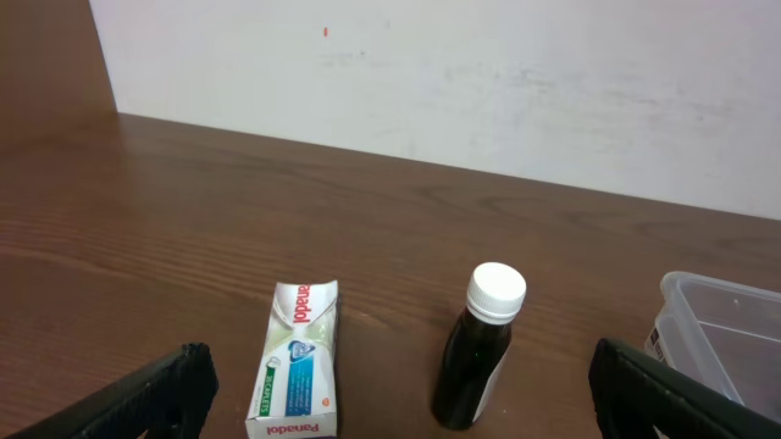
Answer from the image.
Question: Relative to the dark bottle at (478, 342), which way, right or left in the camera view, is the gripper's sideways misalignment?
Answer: left

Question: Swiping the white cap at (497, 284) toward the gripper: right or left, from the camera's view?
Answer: left

